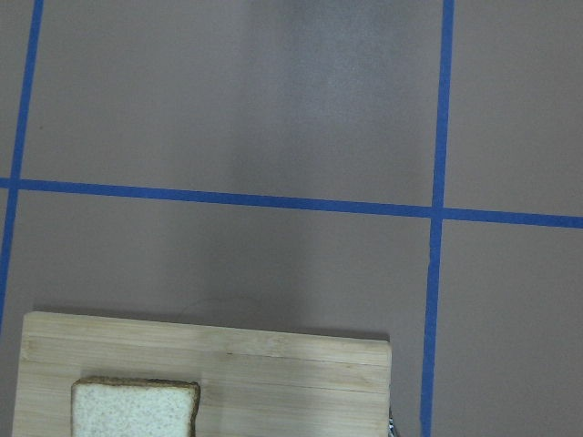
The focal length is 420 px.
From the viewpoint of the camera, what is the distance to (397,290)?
0.38 m

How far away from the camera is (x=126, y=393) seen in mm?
356

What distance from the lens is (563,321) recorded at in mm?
366

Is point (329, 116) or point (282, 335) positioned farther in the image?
point (329, 116)

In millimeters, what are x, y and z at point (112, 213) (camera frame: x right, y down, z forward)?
(-172, -4, 403)

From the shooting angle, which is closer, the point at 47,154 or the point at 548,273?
the point at 548,273

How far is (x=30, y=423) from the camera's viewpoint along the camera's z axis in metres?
0.38

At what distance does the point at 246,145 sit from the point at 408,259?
0.18 metres

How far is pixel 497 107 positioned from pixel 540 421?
10.95 inches

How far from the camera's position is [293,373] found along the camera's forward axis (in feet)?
1.19

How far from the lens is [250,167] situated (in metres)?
0.40

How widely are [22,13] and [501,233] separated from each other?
0.51 meters

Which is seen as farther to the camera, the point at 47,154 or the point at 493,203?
the point at 47,154

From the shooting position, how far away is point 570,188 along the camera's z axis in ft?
1.23

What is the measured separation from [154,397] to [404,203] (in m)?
0.27

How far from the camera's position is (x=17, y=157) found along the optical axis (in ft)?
1.36

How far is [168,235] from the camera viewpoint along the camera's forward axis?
397 mm

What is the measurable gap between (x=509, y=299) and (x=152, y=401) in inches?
12.62

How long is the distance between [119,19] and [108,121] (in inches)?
4.08

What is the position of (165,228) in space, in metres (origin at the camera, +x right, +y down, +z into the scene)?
(-0.120, 0.011, 0.398)

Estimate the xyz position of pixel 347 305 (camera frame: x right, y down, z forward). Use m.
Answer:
(0.049, 0.080, 0.380)
